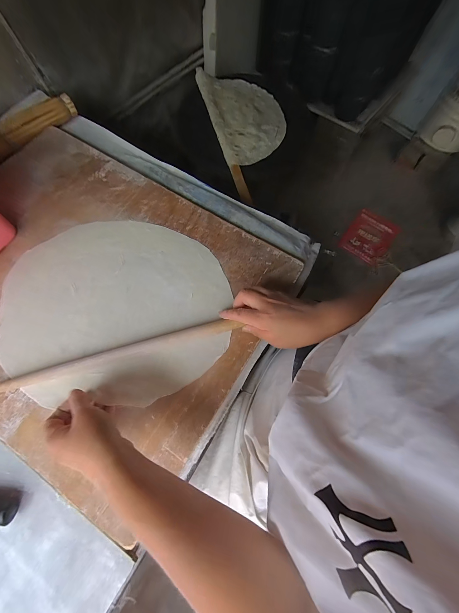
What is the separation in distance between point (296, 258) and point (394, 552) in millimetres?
379

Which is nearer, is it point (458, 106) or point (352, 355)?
point (352, 355)

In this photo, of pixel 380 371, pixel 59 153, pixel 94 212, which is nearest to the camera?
pixel 380 371

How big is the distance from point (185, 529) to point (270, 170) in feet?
4.323

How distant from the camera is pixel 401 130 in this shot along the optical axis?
4.433 ft

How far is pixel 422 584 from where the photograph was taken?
98 millimetres

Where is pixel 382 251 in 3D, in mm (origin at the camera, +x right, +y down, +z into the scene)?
(706, -251, 1136)

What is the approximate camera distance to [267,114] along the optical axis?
695 mm

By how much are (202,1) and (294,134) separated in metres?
0.496

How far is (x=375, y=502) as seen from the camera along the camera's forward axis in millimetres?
133

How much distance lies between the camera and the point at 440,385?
14.6 cm

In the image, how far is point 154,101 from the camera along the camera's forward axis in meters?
0.898

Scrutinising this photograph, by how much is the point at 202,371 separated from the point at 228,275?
16.3 cm

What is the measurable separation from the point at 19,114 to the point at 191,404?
664mm

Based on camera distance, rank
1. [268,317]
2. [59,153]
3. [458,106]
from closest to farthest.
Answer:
[268,317] < [59,153] < [458,106]

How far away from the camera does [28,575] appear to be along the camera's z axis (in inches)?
11.33

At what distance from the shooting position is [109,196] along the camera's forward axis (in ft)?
1.526

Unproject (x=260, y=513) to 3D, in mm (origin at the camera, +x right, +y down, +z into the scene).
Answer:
(42, 277, 331)

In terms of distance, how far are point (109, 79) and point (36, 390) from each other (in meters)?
0.852

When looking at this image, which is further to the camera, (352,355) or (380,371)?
(352,355)

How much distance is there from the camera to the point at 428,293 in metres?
0.194

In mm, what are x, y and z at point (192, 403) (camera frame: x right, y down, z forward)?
(-53, 136, 347)
